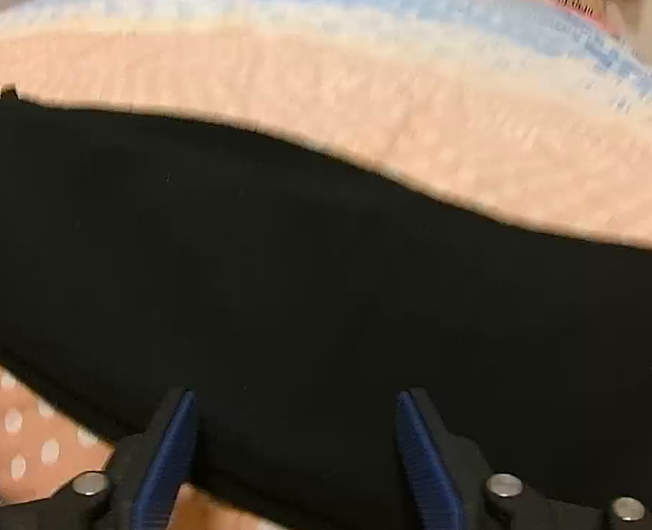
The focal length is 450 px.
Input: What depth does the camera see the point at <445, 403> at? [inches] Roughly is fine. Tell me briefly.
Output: The depth of the point at <445, 403> is 5 inches.
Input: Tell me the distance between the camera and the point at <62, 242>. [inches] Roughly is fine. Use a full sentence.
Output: The camera is separated from the point at <62, 242> by 7 inches.
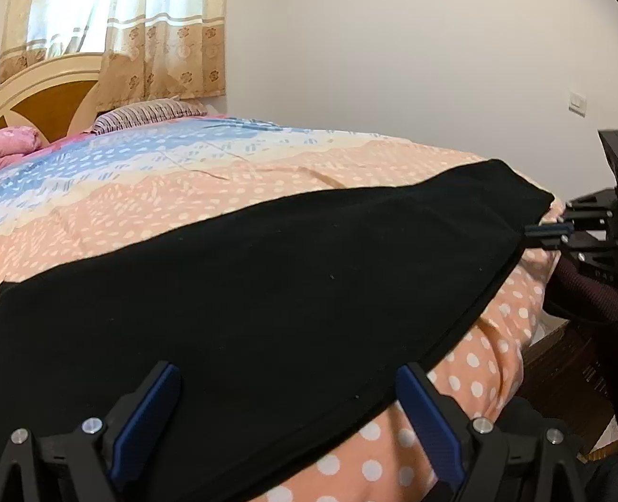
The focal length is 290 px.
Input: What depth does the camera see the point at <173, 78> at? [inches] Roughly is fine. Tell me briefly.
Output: The depth of the point at <173, 78> is 58 inches.
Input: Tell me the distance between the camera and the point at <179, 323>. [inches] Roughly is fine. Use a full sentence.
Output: The camera is separated from the point at <179, 323> by 5 inches.
